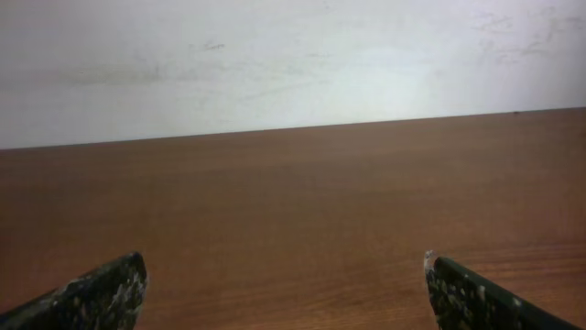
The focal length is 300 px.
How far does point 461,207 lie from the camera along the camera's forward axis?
39.1cm

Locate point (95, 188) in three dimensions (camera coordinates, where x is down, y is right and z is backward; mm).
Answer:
(35, -306, -455)

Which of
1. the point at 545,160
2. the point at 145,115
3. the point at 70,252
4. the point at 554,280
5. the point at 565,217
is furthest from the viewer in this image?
the point at 145,115

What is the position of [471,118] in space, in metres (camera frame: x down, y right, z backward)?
(-0.104, 0.394, -0.656)

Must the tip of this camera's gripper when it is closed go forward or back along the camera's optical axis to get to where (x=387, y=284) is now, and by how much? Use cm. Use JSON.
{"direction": "forward", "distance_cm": 19.5}

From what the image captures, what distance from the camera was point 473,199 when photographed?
40.6cm

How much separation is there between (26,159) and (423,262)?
68.4 cm

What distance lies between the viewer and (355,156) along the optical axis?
0.520m

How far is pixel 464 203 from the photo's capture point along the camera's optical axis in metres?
0.398

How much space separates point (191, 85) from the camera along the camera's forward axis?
571 mm

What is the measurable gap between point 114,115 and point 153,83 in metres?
0.103

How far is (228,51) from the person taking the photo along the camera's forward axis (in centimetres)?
54.9

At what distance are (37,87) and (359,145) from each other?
1.980 feet

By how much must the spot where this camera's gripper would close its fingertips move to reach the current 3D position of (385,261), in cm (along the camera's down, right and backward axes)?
(6.9, 9.9, -22.1)

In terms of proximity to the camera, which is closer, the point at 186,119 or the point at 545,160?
the point at 545,160

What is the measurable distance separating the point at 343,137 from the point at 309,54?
0.563 feet

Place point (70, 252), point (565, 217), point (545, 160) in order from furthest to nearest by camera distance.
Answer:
1. point (545, 160)
2. point (565, 217)
3. point (70, 252)

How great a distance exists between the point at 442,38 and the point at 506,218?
38.5cm

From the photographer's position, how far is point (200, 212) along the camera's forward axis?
39.8 centimetres

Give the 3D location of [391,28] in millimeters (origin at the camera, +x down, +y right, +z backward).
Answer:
(-261, 186, -564)

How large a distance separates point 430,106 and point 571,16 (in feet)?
1.026

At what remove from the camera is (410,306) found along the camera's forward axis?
0.884 ft

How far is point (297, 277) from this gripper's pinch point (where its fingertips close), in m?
0.221

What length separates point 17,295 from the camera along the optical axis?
29.0 centimetres

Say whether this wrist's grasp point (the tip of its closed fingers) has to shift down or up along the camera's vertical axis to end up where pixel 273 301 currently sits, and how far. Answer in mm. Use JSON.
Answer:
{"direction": "down", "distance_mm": 94}

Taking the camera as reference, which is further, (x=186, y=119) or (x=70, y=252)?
(x=186, y=119)

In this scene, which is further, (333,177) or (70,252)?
(333,177)
